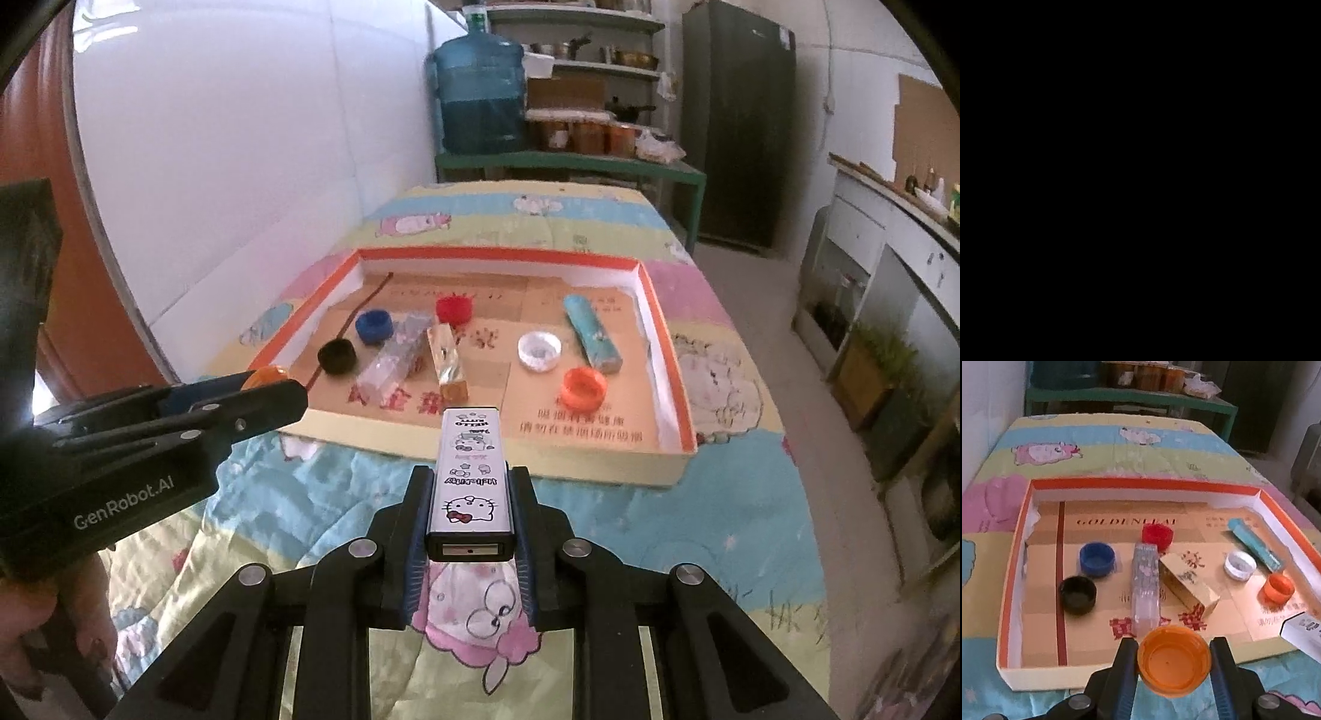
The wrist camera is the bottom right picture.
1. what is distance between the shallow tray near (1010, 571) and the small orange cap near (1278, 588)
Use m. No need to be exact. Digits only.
0.24
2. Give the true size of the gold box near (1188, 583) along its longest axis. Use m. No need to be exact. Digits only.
0.06
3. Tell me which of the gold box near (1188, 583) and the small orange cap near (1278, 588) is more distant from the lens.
small orange cap
